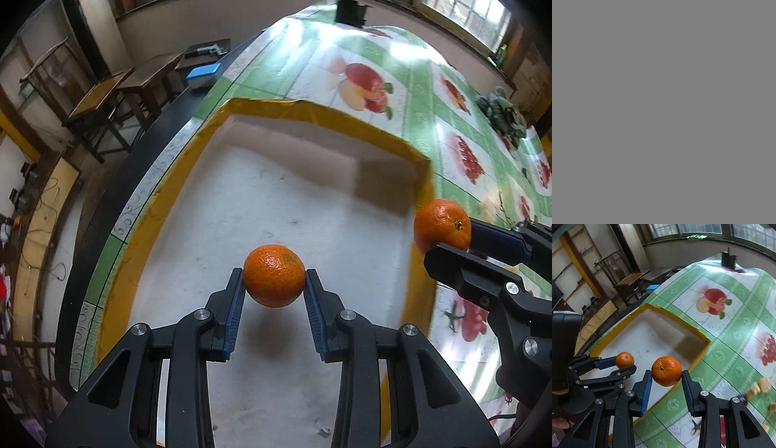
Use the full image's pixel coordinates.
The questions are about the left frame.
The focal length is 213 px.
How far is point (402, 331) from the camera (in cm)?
6.4
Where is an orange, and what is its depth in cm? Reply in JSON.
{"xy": [274, 274], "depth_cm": 10.1}
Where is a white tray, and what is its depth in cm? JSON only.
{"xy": [311, 114], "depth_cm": 15.1}
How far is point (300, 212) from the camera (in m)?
0.162
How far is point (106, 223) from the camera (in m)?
0.161
